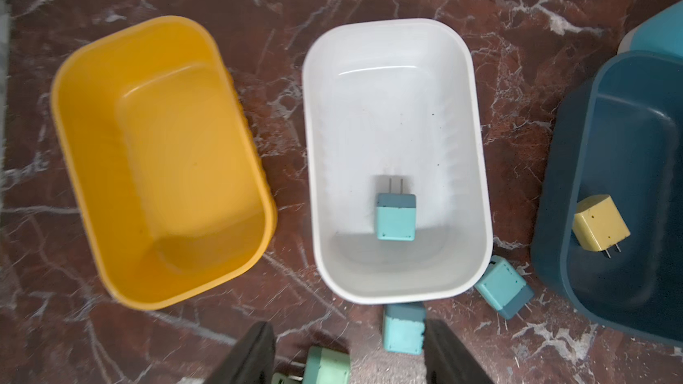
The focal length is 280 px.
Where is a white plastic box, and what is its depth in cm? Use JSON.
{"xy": [388, 75], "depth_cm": 32.4}
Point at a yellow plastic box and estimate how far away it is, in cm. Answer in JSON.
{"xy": [167, 174], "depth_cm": 31.5}
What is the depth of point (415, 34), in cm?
27.8
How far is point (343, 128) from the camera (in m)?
0.320
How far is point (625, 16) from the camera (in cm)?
33.4
